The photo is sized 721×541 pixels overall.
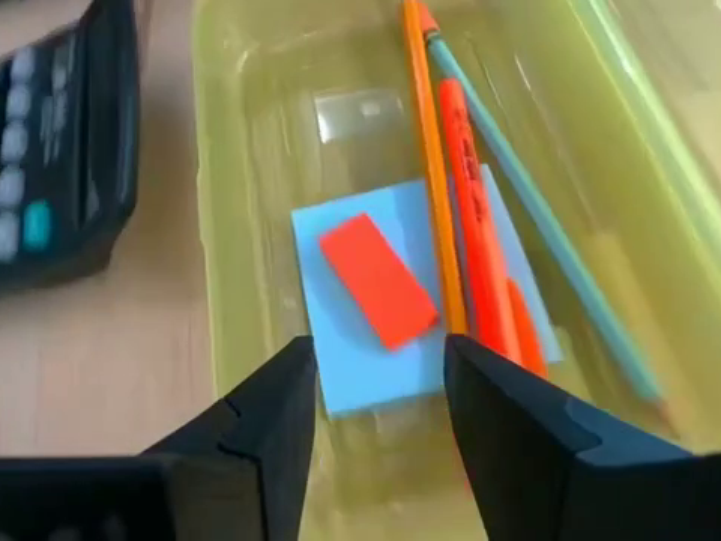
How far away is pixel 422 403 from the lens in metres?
0.150

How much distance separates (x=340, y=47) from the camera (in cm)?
21.7

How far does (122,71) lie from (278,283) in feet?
0.323

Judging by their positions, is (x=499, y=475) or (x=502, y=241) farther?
(x=502, y=241)

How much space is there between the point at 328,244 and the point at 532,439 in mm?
109

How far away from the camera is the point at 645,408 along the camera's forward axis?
0.147 meters

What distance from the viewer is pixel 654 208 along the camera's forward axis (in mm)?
171

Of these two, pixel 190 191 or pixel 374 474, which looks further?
pixel 190 191

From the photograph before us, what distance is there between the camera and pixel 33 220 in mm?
170

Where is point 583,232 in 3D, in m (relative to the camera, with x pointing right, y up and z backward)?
(0.076, 0.013, -0.170)

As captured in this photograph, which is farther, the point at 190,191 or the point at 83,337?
the point at 190,191

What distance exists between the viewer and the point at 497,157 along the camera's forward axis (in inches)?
7.24

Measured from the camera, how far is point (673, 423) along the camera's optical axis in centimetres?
14.4

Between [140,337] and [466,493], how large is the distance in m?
0.122

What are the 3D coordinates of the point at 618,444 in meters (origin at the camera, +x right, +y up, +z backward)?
(0.032, -0.022, -0.063)

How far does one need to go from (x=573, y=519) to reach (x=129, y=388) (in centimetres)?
15.3

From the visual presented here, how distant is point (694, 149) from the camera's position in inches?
7.02
